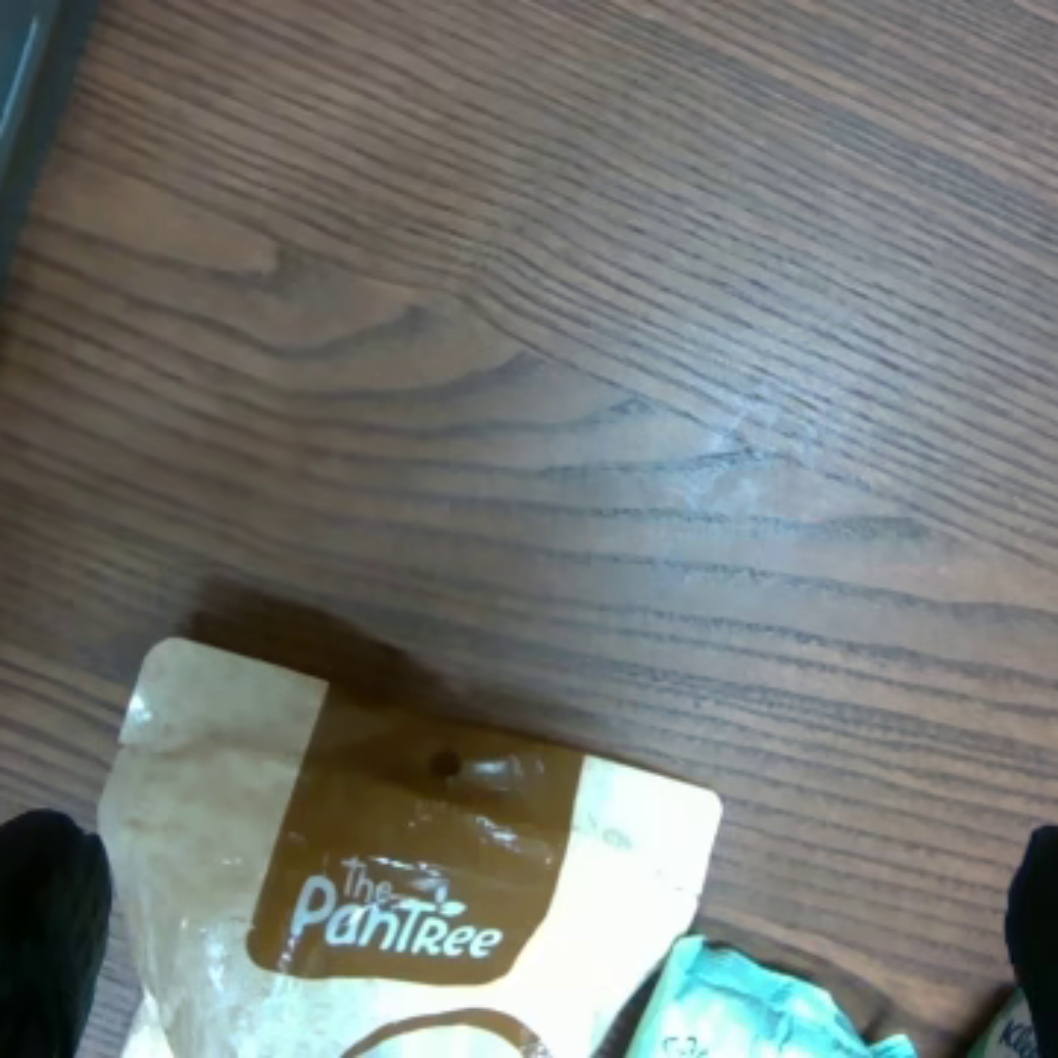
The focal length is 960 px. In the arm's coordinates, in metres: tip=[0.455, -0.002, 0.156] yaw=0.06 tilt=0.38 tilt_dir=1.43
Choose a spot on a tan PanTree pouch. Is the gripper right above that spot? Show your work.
Tan PanTree pouch: at (409, 880)
Where the gripper would land: (496, 609)
Gap right in the image: about -0.022 m
Gap up in the image: about -0.060 m
Image right, in the arm's axes = (cos(yaw), sin(yaw)) = (cos(0.06), sin(0.06)) = (0.998, 0.060)
Image up, in the arm's axes = (-sin(yaw), cos(yaw)) = (-0.060, 0.998)
Move = gap right * image right + gap up * image up = -0.022 * (0.998, 0.060) + (-0.060) * (-0.060, 0.998) = (-0.018, -0.061) m
Goal = tip + move = (0.455, -0.002) + (-0.018, -0.061) = (0.437, -0.063) m
Length of the move = sqrt((-0.018)^2 + (-0.061)^2) = 0.064 m
Lined up (within 0.02 m)? 0.064 >= 0.02, so no
